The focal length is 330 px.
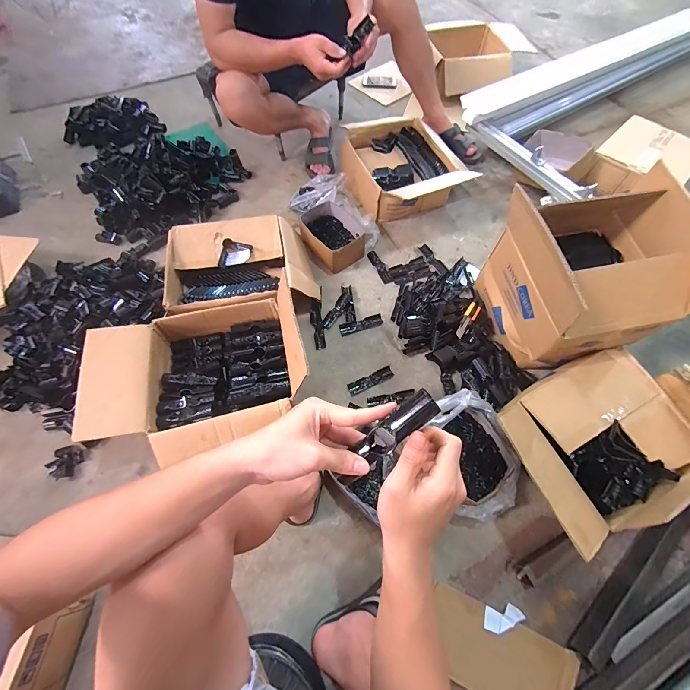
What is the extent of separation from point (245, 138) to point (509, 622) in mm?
1718

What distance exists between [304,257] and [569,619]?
3.537ft

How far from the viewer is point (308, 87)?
1.150 meters

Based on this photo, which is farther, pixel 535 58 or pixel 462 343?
pixel 535 58

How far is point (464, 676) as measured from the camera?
63.6 cm

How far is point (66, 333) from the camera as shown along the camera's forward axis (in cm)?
85.1

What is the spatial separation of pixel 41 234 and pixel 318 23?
116.9 centimetres

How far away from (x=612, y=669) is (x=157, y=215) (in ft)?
5.257

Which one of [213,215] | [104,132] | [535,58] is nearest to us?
[213,215]

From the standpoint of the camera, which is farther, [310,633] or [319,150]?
[319,150]

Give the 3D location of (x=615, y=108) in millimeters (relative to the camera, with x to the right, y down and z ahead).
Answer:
(1184, -1034, 1432)

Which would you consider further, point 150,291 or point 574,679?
point 150,291

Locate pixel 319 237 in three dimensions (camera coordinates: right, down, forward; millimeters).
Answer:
(-83, -354, 1076)

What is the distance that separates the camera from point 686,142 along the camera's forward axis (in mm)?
1094

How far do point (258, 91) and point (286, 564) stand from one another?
48.73 inches

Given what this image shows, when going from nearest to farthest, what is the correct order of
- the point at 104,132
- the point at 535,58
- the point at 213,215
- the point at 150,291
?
the point at 150,291, the point at 213,215, the point at 104,132, the point at 535,58

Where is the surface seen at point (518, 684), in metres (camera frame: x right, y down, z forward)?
(0.333, 0.653, 0.630)

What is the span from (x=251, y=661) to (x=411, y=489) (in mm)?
426

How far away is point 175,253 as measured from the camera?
3.055ft

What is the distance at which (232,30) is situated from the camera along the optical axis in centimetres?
87.6

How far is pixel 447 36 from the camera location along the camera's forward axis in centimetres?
156.3

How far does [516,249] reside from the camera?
0.764 metres

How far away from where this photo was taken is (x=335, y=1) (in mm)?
1084
